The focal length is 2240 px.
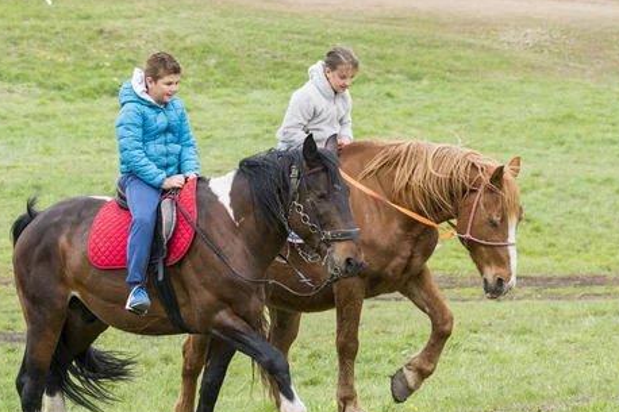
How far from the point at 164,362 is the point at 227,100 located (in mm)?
32273

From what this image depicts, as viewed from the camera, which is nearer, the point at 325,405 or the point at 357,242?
the point at 357,242

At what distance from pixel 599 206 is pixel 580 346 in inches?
776

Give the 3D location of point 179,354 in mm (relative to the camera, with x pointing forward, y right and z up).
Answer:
(27033, -1578, -1799)

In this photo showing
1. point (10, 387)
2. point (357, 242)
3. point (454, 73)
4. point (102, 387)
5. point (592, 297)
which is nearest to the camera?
point (357, 242)

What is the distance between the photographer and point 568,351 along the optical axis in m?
25.6

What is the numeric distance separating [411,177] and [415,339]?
983 centimetres

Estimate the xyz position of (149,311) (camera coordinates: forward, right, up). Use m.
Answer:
(16.04, -1.15, -0.76)

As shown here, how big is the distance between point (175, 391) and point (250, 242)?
8483mm

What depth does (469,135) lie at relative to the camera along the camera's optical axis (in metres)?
53.7

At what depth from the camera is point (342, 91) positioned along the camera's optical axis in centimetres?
1934

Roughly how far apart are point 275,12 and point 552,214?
28.4 m

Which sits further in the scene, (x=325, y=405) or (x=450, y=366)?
(x=450, y=366)

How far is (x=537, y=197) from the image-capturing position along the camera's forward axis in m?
46.0

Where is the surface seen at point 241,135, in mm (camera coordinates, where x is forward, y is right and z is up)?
(52123, -1591, 1638)

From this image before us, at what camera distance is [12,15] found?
6763cm

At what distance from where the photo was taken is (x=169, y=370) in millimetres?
25594

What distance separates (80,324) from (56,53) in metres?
46.1

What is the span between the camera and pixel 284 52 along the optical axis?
64469 millimetres

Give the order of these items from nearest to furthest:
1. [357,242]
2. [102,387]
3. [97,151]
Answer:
[357,242] → [102,387] → [97,151]

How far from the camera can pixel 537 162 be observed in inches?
1991

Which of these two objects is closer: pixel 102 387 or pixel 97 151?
pixel 102 387

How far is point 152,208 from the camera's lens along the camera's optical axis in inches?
615
